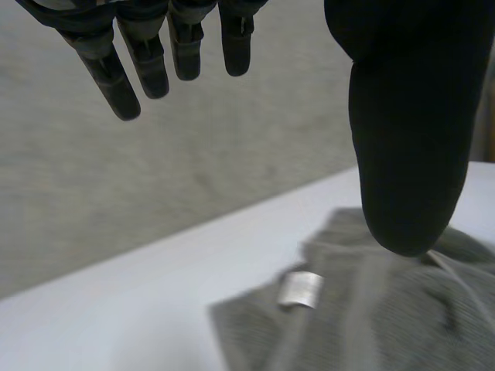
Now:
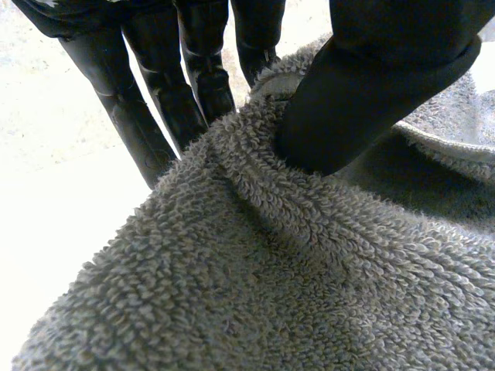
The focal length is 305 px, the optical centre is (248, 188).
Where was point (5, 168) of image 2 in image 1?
out of view
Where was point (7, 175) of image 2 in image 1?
out of view
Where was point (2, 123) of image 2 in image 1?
out of view
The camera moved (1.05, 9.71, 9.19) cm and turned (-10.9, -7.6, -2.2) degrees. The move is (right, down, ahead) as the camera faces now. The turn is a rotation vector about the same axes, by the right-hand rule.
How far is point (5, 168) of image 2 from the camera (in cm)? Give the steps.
Same point in image 1: out of view, so can't triangulate
Depth ~ 54.4 cm
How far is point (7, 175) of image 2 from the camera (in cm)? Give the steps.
Same point in image 1: out of view, so can't triangulate
Depth ~ 54.8 cm
